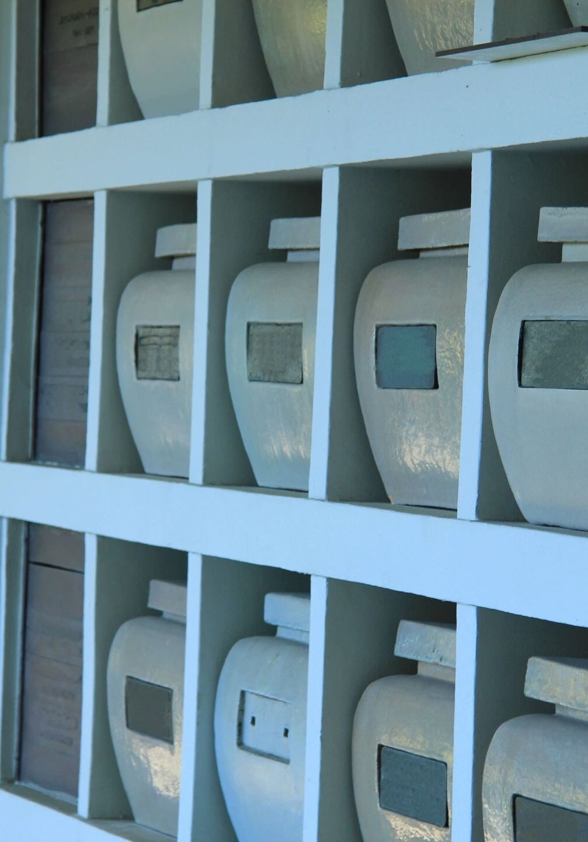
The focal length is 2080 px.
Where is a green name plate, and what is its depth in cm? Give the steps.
Pixel: (406, 356)
Edges: (404, 325), (408, 388)
Apparent span = sqrt((408 - 404)^2 + (388 - 325)^2) = 63 px
True span ≈ 6.1 cm
Distance = focal length * true span / apparent span = 2080 * 6.1 / 63 = 201.4 cm
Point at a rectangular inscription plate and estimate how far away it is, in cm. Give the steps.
Pixel: (413, 786)
Edges: (379, 752), (448, 820)
Apparent span = sqrt((448 - 379)^2 + (820 - 752)^2) = 97 px
True span ≈ 9.3 cm
Distance = focal length * true span / apparent span = 2080 * 9.3 / 97 = 199.4 cm
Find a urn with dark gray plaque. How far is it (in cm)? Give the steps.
Pixel: (416, 361)
Edges: (409, 504), (421, 214)
Apparent span = sqrt((421 - 409)^2 + (504 - 214)^2) = 290 px
True span ≈ 28.2 cm
Distance = focal length * true span / apparent span = 2080 * 28.2 / 290 = 202.3 cm
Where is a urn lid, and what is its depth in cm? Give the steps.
Pixel: (434, 230)
Edges: (398, 235), (469, 225)
Apparent span = sqrt((469 - 398)^2 + (235 - 225)^2) = 72 px
True span ≈ 7.0 cm
Distance = focal length * true span / apparent span = 2080 * 7.0 / 72 = 202.2 cm
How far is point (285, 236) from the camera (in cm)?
222.8
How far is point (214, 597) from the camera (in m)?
2.25
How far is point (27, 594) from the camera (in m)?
2.63
